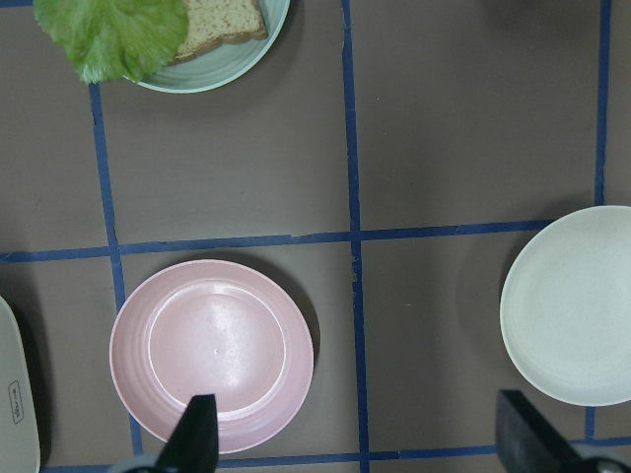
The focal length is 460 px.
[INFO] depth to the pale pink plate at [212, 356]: 47.8 cm
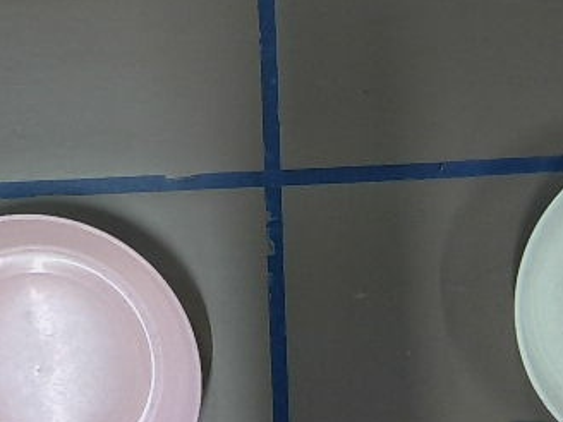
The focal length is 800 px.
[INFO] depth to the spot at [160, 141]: 47.6 cm
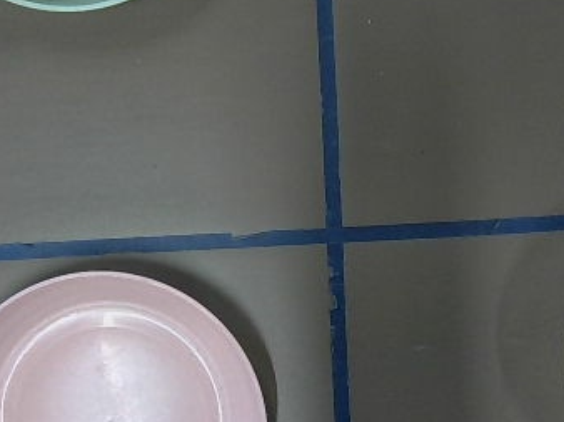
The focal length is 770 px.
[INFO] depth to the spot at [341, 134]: 48.7 cm
